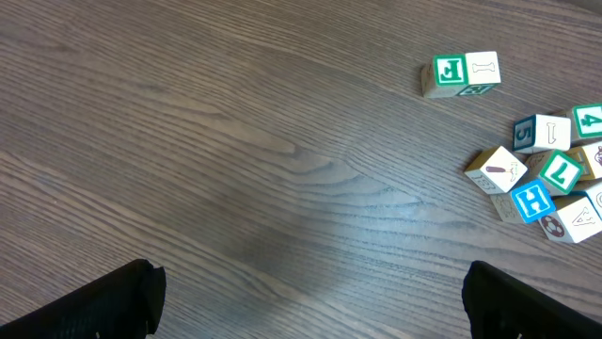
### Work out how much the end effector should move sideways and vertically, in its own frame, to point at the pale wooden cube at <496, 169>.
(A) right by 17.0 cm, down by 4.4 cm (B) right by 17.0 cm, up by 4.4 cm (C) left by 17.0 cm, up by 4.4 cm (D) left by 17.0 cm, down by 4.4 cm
(A)

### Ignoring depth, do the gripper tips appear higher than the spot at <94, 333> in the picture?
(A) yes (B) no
(A)

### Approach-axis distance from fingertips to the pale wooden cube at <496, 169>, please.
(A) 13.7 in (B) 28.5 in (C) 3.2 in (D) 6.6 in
(D)

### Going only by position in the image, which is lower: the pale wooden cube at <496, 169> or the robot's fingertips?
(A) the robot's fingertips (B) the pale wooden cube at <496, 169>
(A)

